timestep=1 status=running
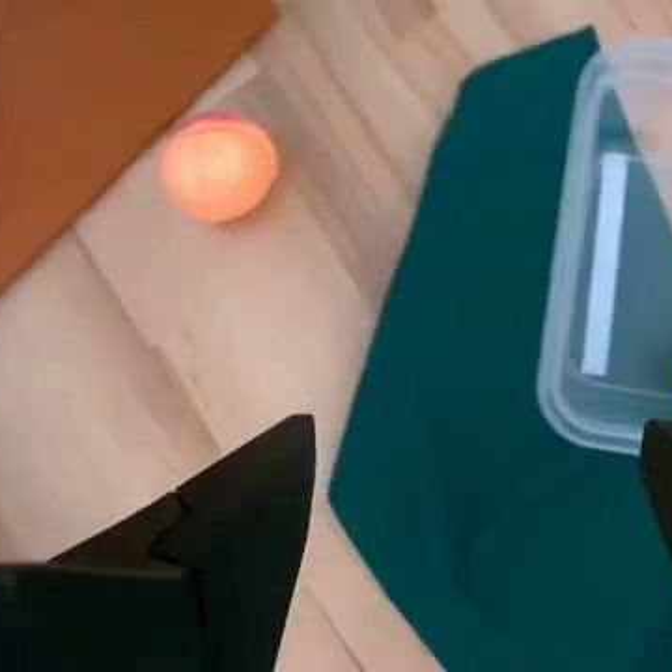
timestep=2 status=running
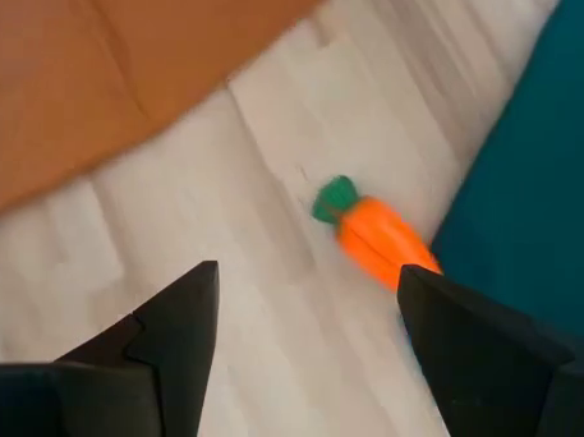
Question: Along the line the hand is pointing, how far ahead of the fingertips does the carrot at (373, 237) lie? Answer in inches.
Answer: 4.7 inches.

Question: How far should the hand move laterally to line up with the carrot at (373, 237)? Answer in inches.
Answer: 2.0 inches right.

